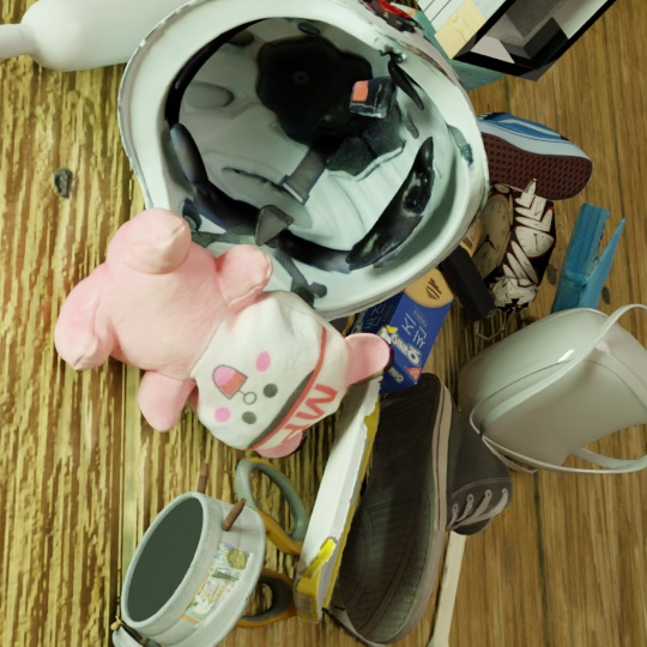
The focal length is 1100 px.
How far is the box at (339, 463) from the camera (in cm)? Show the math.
Opposite edges: (373, 335), (309, 622)
Real size across the line of sight: about 22.1 cm
Size in the image = sqrt((373 - 309)^2 + (622 - 335)^2) = 294 px
Distance from the camera = focal length * real size / size in the image = 1100 * 22.1 / 294 = 82.7 cm
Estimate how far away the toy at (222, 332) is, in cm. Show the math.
Opposite edges: (109, 246), (336, 411)
Real size across the line of sight: about 19.3 cm
Size in the image = sqrt((336 - 109)^2 + (411 - 246)^2) = 281 px
Distance from the camera = focal length * real size / size in the image = 1100 * 19.3 / 281 = 75.6 cm
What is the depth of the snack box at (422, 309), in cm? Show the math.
Opposite edges: (381, 382), (492, 306)
Real size across the line of sight: about 12.1 cm
Size in the image = sqrt((492 - 381)^2 + (382 - 306)^2) = 135 px
Distance from the camera = focal length * real size / size in the image = 1100 * 12.1 / 135 = 98.6 cm
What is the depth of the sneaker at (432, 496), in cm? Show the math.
Opposite edges: (470, 425), (331, 609)
Real size across the line of sight: about 19.0 cm
Size in the image = sqrt((470 - 331)^2 + (609 - 425)^2) = 231 px
Distance from the camera = focal length * real size / size in the image = 1100 * 19.0 / 231 = 90.5 cm
